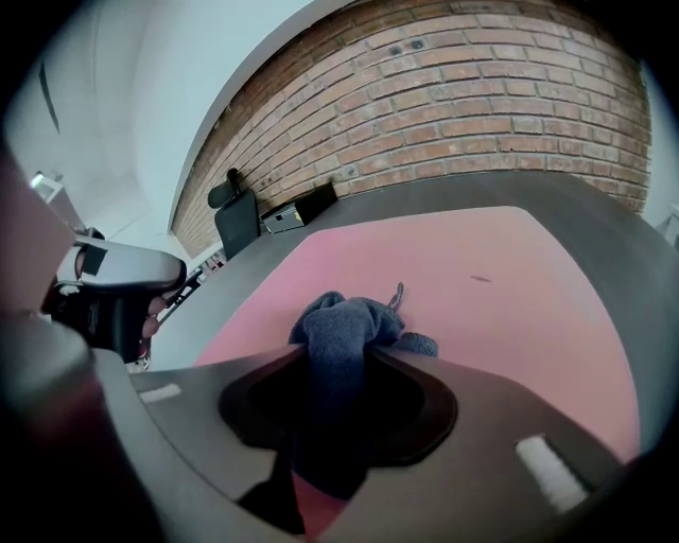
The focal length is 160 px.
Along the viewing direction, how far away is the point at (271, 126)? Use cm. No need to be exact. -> about 55 cm
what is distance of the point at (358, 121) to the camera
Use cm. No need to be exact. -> about 43 cm
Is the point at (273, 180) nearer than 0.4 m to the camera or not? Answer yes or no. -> no
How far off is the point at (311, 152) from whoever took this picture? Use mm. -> about 573 mm
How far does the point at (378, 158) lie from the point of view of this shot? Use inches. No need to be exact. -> about 19 in
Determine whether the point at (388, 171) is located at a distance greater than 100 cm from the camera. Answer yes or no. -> no
